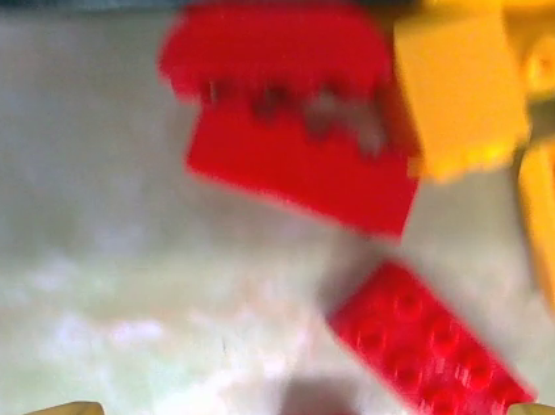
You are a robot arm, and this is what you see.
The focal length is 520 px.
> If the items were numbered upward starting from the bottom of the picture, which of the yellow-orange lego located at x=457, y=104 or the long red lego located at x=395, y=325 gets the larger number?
the yellow-orange lego
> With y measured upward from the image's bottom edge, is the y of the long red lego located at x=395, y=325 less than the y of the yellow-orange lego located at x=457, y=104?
yes
